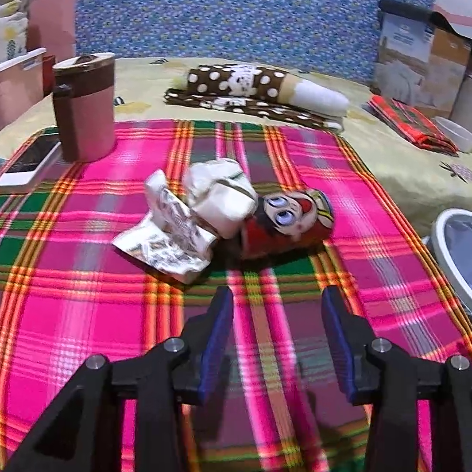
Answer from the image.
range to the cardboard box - 94.4 cm
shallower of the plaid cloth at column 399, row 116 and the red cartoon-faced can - the red cartoon-faced can
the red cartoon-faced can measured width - 4.7 cm
